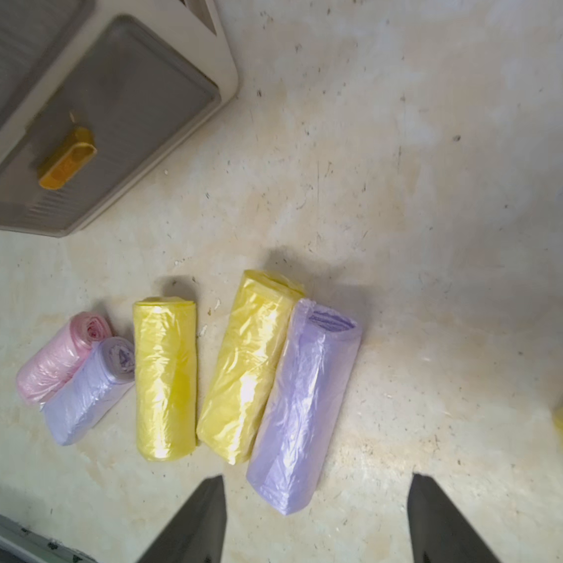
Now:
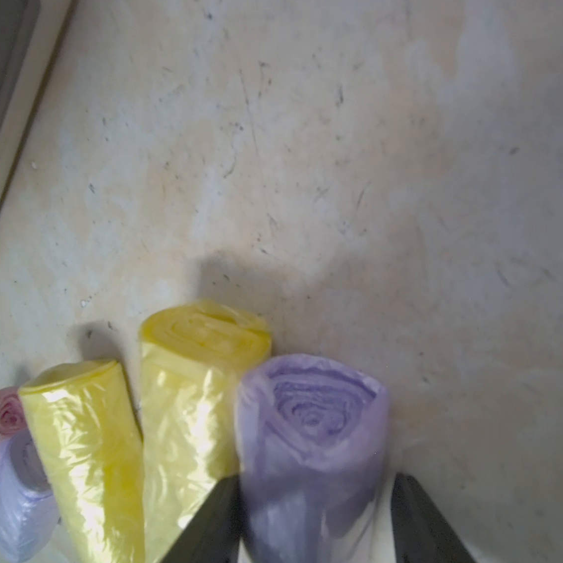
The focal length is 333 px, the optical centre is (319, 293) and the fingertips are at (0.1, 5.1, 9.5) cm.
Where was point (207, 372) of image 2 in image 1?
[280, 297]
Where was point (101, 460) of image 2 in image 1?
[176, 357]
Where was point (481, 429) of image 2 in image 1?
[402, 350]
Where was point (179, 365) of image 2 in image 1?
[266, 292]
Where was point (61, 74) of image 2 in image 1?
[207, 129]
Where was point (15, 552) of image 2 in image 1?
[67, 432]
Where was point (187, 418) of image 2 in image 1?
[263, 319]
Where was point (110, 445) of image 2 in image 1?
[183, 350]
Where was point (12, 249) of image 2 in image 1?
[125, 218]
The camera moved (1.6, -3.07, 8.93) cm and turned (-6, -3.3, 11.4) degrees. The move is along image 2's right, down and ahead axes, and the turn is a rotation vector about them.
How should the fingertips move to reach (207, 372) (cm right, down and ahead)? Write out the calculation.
Match in image 1: (280, 297)
Lens distortion: small
With the camera's turn undone = (280, 297) rotated by (6, 3.3, -11.4) degrees = (297, 268)
Shift in y = 268 - 372 = -104 px
Pixels from centre = 268 - 293 = -25 px
Depth = (focal length * move down - pixels from centre * move ahead) / shift = (333 * (-3.07) - (-25) * 8.93) / (-104) = (-1022.31 - (-223.25)) / (-104) = -799.06 / (-104) = 7.7 cm
Right of the camera = (x - centre x) * depth / focal length = (207 - 319) * 7.7 / 333 = -2.6 cm
Down from the camera = (y - centre y) * depth / focal length = (372 - 293) * 7.7 / 333 = 1.8 cm
Offset = (right, down, depth) - fingertips = (-2.6, 1.8, 7.7) - (0.1, 5.1, 9.5) = (-2.7, -3.3, -1.8) cm
Between the fingers? no
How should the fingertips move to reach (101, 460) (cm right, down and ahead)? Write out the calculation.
Match in image 1: (176, 357)
Lens distortion: small
With the camera's turn undone = (176, 357) rotated by (6, 3.3, -11.4) degrees = (212, 345)
Shift in y = 345 - 460 = -115 px
Pixels from centre = 345 - 293 = 52 px
Depth = (focal length * move down - pixels from centre * move ahead) / shift = (333 * (-3.07) - 52 * 8.93) / (-115) = (-1022.31 - 464.36) / (-115) = -1486.67 / (-115) = 12.9 cm
Right of the camera ~ -8.5 cm
Down from the camera ~ 6.0 cm
Offset = (right, down, depth) - fingertips = (-8.5, 6.0, 12.9) - (0.1, 5.1, 9.5) = (-8.6, 0.9, 3.4) cm
Between the fingers? no
